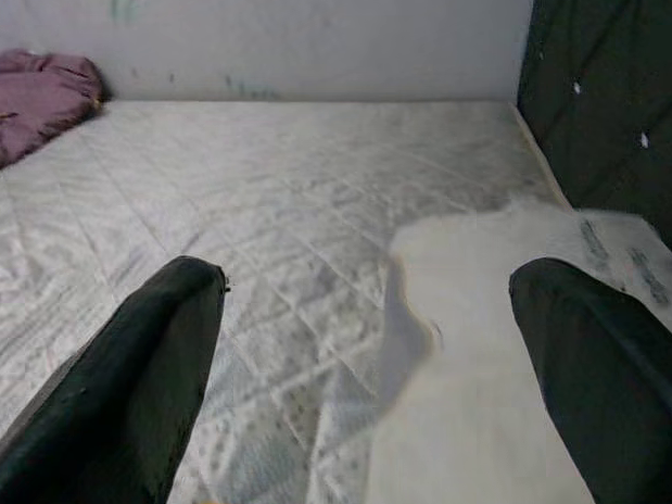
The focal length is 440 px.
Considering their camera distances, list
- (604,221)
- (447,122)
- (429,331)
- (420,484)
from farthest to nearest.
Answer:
(447,122)
(604,221)
(429,331)
(420,484)

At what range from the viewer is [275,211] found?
2.665 feet

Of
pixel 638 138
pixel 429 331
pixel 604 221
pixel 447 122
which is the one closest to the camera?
pixel 429 331

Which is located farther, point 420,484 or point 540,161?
point 540,161

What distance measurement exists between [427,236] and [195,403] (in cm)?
45.6

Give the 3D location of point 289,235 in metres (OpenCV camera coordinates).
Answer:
(-0.079, -0.028, 0.748)

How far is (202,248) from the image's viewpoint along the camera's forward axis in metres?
0.732

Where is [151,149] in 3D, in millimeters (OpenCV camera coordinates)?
(-454, -252, 1081)

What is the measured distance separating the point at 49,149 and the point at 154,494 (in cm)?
130.1

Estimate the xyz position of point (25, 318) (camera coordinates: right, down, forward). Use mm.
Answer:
(-435, 94, 618)

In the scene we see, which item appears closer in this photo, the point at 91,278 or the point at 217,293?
the point at 217,293

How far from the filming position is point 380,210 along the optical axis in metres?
0.795

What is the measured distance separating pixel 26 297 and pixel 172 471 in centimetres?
72.4

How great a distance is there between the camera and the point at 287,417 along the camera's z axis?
474 mm

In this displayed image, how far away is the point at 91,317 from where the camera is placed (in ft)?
2.006

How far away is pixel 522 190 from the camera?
81.6cm

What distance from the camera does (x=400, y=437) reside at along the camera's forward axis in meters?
0.314

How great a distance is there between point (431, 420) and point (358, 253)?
1.333 feet

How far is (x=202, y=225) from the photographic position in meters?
0.788

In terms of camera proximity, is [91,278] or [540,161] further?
[540,161]

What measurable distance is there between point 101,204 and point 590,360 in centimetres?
95.4

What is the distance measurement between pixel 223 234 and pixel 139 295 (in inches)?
27.82

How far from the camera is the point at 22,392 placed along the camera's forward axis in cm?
51.6
